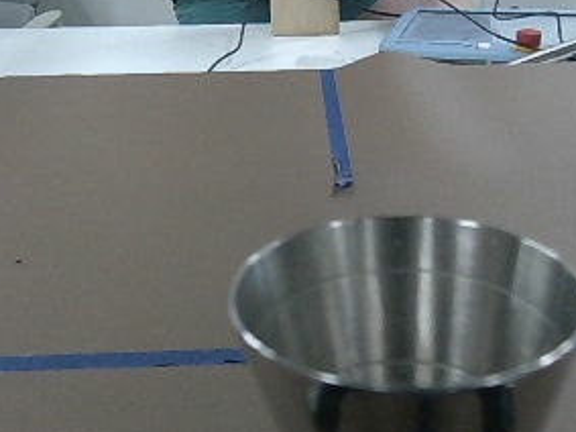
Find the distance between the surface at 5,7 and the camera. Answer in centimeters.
223.2
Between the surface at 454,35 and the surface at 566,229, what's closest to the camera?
surface at 566,229
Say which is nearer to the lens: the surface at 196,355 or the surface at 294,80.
surface at 196,355
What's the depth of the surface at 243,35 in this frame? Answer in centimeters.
130.9
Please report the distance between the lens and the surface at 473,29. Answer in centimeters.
115.6
